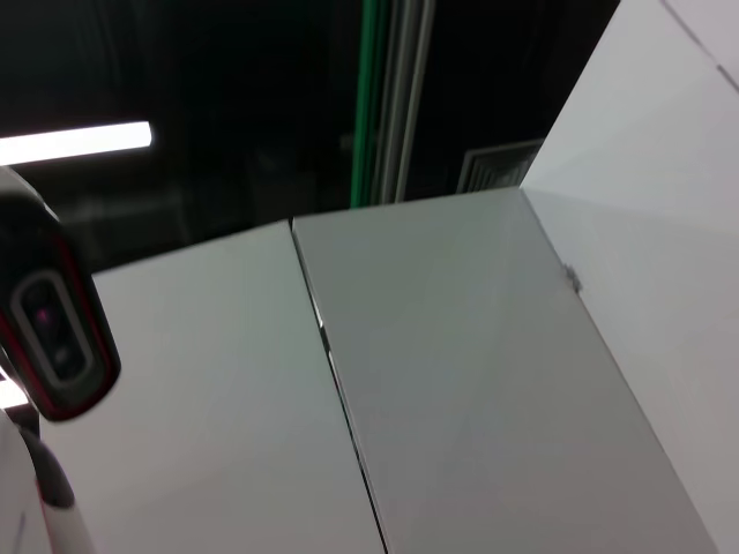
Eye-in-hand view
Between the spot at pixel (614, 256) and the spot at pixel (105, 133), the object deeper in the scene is the spot at pixel (105, 133).
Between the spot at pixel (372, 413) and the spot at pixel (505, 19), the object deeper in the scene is the spot at pixel (505, 19).
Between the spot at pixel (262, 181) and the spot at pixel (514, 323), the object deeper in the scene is the spot at pixel (262, 181).
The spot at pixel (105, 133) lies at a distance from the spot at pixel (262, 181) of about 82 centimetres.
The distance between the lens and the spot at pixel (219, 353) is 95 centimetres.
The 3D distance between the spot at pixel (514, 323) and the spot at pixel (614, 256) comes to 17 centimetres.
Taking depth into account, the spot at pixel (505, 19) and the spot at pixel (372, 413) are 271 centimetres apart.
